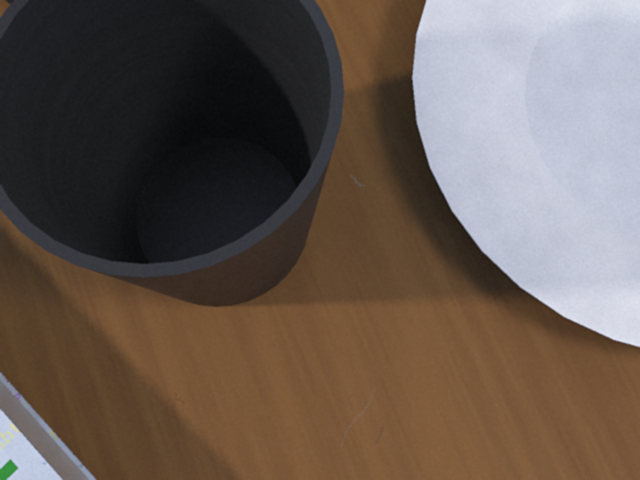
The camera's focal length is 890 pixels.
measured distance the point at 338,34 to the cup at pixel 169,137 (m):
0.073
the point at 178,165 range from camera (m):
0.305
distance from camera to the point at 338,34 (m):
0.320
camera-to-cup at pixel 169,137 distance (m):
0.298
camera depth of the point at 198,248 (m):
0.296
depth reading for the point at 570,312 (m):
0.269
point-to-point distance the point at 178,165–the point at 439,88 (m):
0.092
